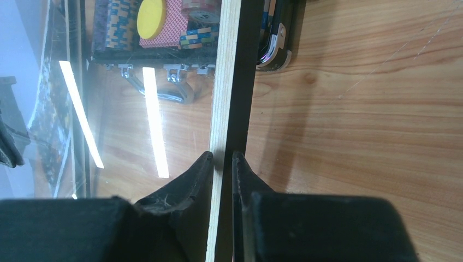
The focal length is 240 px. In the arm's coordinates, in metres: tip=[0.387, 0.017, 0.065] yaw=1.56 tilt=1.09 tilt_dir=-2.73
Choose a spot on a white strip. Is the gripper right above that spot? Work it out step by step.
White strip: pixel (65, 65)
Where the gripper would land: (262, 155)
Error right in the picture ≈ -0.301 m
Error up in the picture ≈ 0.129 m
Picture right, in the arm's axes = (cos(yaw), sin(yaw)) = (cos(1.56), sin(1.56)) = (0.011, 1.000)
Picture up, in the arm's axes = (-sin(yaw), cos(yaw)) = (-1.000, 0.011)
Move = error right × picture right + error up × picture up = -0.301 × (0.011, 1.000) + 0.129 × (-1.000, 0.011) = (-0.132, -0.300) m
Target = tip + move = (0.387, 0.017) + (-0.132, -0.300) = (0.255, -0.283) m
Distance to move = √((-0.132)² + (-0.300)²) = 0.328 m
Lined up (within 0.02 m)? 0.328 ≥ 0.02, so no
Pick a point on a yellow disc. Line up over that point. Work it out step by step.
Yellow disc: pixel (148, 20)
Where the gripper would land: (262, 155)
Error right in the picture ≈ -0.122 m
Error up in the picture ≈ 0.144 m
Picture right, in the arm's axes = (cos(yaw), sin(yaw)) = (cos(1.56), sin(1.56)) = (0.011, 1.000)
Picture up, in the arm's axes = (-sin(yaw), cos(yaw)) = (-1.000, 0.011)
Move = error right × picture right + error up × picture up = -0.122 × (0.011, 1.000) + 0.144 × (-1.000, 0.011) = (-0.145, -0.120) m
Target = tip + move = (0.387, 0.017) + (-0.145, -0.120) = (0.242, -0.103) m
Distance to move = √((-0.145)² + (-0.120)²) = 0.188 m
Lined up to begin with (within 0.02 m)? 0.188 ≥ 0.02, so no
